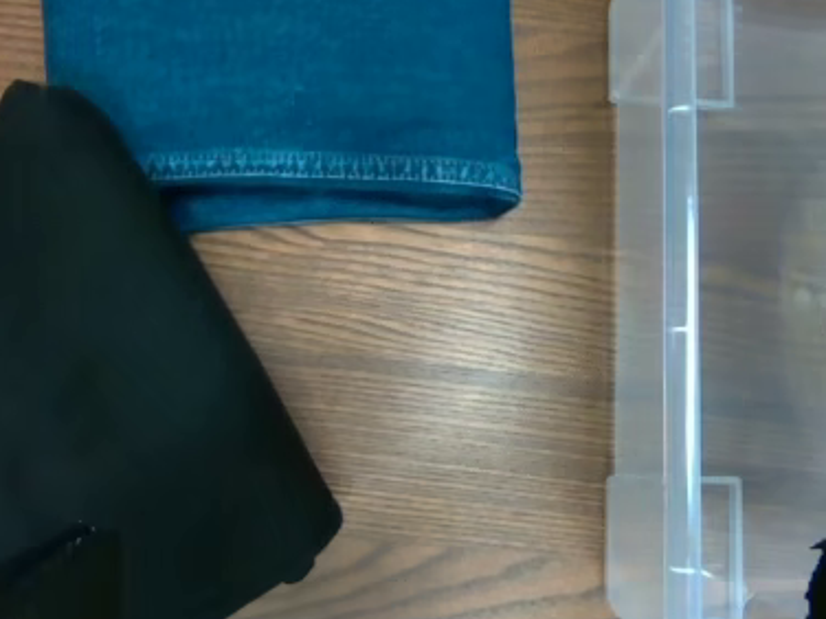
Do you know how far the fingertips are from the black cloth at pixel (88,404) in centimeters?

25.6 centimetres.

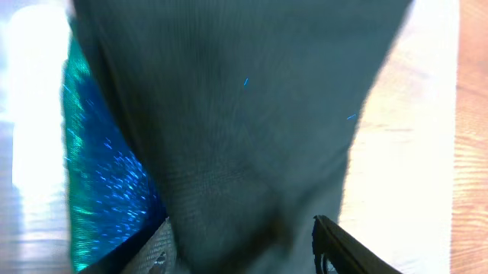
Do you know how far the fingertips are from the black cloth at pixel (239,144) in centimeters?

13.5 centimetres.

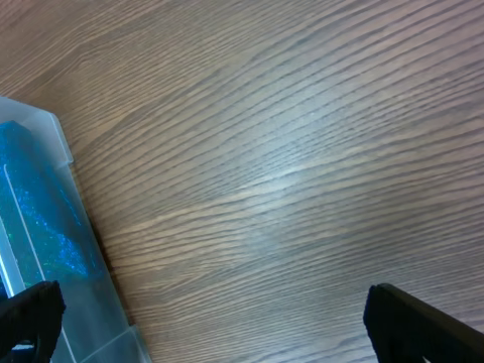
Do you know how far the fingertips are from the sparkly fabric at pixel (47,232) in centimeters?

27.6 centimetres.

